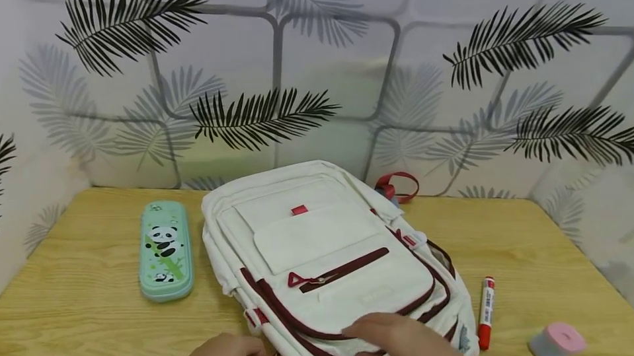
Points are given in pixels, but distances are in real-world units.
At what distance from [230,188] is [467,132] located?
460 mm

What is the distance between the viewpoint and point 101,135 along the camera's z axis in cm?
61.7

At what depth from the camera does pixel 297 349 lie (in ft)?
1.315

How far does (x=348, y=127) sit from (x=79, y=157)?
533mm

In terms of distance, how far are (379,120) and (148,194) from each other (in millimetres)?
514

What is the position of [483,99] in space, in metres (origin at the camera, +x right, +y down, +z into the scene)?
(0.294, -0.153, 0.620)

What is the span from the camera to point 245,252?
0.502 metres

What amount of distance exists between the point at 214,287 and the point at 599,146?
2.456 ft

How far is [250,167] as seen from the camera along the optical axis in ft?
2.378

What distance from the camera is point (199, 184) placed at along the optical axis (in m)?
0.727

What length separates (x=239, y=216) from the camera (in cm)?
55.7

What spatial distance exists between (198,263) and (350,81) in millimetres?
437

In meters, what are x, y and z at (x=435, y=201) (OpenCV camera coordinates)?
(0.268, 0.060, 0.787)

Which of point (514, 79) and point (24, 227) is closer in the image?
point (24, 227)

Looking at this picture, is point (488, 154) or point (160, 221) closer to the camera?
point (160, 221)

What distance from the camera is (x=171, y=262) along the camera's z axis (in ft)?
1.692

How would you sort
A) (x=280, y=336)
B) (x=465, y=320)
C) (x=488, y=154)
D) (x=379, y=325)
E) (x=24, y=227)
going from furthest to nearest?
(x=488, y=154) > (x=24, y=227) > (x=465, y=320) > (x=280, y=336) > (x=379, y=325)

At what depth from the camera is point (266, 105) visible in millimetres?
611

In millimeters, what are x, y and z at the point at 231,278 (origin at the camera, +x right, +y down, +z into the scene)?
(-122, 159, 478)

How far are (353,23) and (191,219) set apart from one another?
47.5 cm

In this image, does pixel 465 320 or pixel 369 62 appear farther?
pixel 369 62

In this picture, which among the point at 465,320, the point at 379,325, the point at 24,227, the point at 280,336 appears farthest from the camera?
the point at 24,227

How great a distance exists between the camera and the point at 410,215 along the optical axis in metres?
0.747
